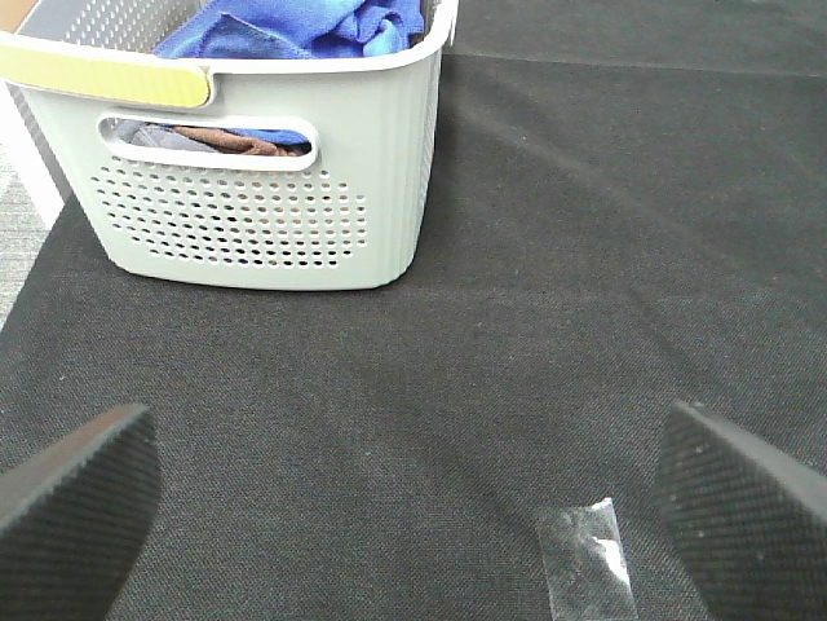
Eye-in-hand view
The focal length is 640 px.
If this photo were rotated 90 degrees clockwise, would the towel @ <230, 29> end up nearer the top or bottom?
top
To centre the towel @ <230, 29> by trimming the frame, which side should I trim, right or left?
right
